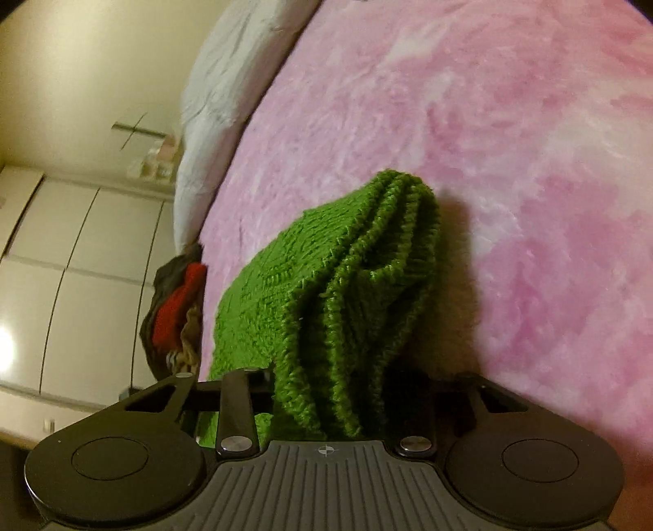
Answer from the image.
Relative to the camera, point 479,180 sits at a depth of 12 centimeters.
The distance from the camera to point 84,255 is 163 centimeters.
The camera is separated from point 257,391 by 9 centimeters.
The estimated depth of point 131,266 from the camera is 180 centimeters.
